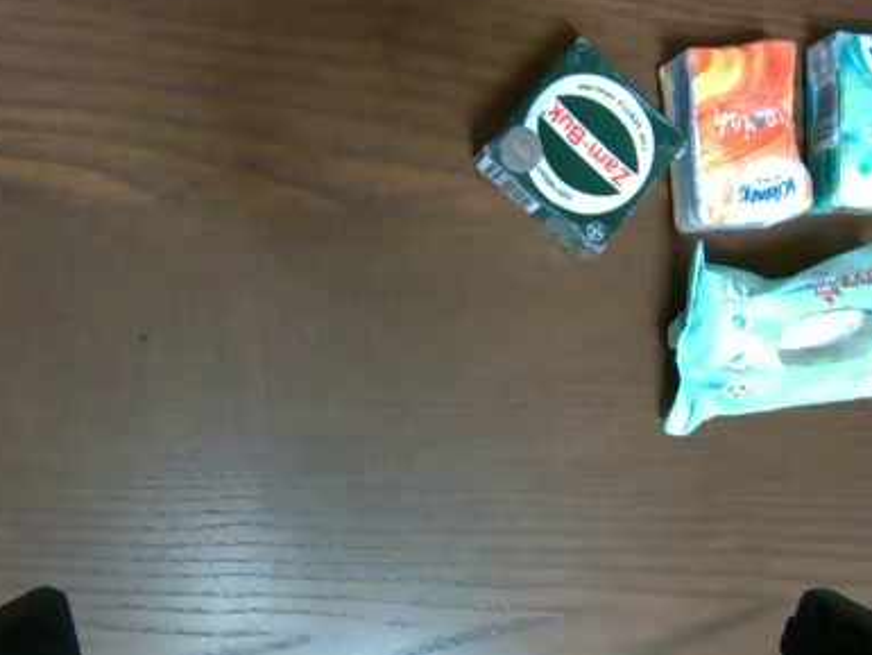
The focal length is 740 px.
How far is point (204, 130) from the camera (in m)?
0.297
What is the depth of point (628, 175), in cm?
30.0
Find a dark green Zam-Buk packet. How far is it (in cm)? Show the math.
Pixel: (587, 146)
Opposite edges: (529, 212), (638, 91)
Size in the image = √((638 - 529)² + (212 - 91)²) = 163 px
True size ≈ 6.7 cm
Distance from the camera = focal length × true size / size in the image = 740 × 6.7 / 163 = 30.4 cm
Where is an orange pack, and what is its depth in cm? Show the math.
Pixel: (728, 87)
Opposite edges: (727, 49), (746, 225)
Size in the image = √((746 - 727)² + (225 - 49)²) = 177 px
True size ≈ 7.2 cm
Distance from the camera = focal length × true size / size in the image = 740 × 7.2 / 177 = 30.1 cm
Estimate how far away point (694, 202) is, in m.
0.307
